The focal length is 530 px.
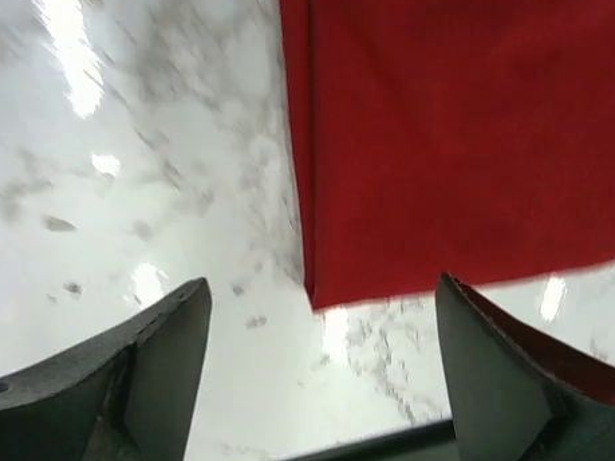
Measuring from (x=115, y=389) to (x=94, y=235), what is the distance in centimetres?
14.4

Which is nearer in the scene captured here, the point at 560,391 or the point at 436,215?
the point at 560,391

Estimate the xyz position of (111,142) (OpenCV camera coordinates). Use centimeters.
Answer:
(-7.1, -3.2, 19.3)

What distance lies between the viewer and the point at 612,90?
0.22 meters

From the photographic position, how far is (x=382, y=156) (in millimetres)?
215

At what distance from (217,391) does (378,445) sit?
14.5 centimetres

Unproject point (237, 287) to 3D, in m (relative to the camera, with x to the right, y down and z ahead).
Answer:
(-0.033, 0.027, 0.250)

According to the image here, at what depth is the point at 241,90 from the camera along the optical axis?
0.19 metres

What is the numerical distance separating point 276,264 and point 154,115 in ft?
0.30

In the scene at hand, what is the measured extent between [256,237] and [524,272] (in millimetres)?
149

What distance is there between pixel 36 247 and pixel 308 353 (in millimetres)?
148

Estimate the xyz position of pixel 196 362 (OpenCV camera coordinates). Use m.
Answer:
(-0.028, 0.034, 0.135)

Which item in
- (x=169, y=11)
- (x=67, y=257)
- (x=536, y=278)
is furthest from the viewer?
(x=536, y=278)

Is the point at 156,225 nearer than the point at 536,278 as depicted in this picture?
Yes

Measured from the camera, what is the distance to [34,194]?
0.20 meters

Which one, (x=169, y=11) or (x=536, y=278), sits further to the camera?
(x=536, y=278)

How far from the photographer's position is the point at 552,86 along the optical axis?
21.6 cm

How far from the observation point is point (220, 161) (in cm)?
20.7

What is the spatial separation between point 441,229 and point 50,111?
0.552ft

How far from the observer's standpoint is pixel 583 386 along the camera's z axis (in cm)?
7.1

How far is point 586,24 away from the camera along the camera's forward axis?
20.3 centimetres

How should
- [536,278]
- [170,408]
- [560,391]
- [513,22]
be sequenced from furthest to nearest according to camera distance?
[536,278], [513,22], [170,408], [560,391]

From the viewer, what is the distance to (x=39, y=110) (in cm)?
18.0
